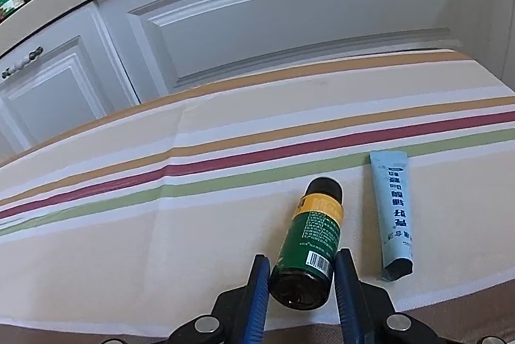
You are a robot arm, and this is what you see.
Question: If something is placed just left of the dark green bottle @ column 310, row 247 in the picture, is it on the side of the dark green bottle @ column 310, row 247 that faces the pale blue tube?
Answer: no

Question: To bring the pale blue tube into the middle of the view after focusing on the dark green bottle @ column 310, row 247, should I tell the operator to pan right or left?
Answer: right

